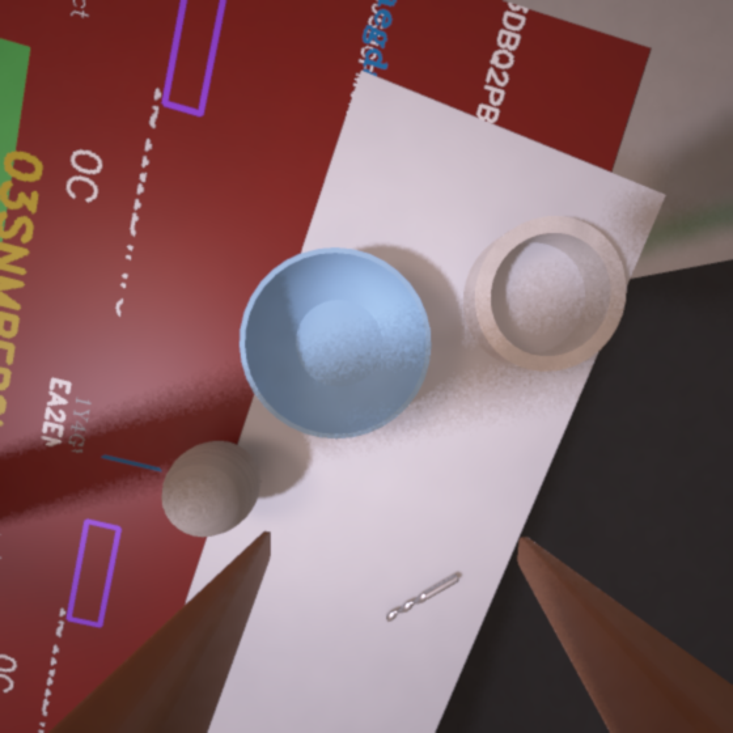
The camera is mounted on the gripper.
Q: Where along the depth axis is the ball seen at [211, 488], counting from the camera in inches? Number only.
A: 7.4
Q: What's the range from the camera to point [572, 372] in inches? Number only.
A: 9.4
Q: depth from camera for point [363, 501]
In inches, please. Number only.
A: 9.7
